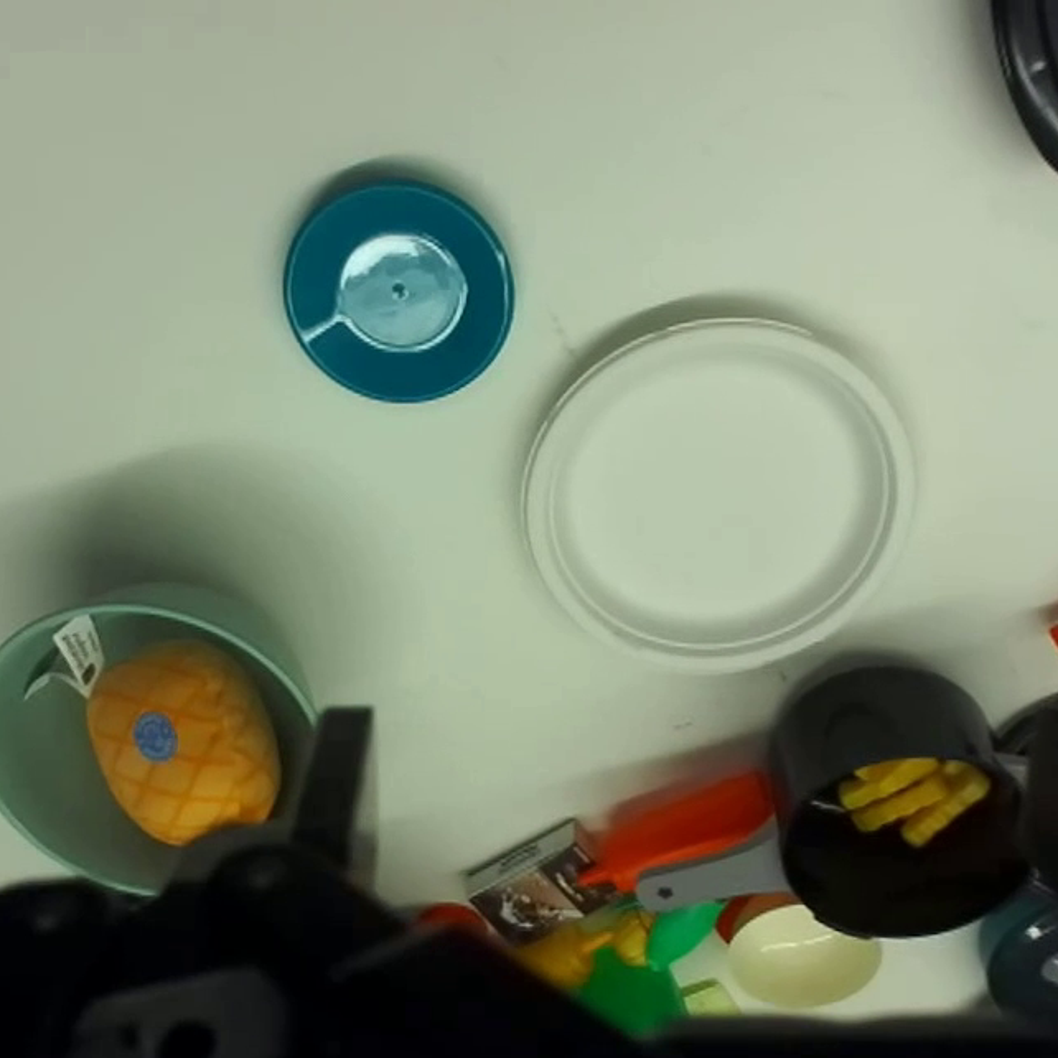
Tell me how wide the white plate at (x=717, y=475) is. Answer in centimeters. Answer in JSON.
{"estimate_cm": 17.5}
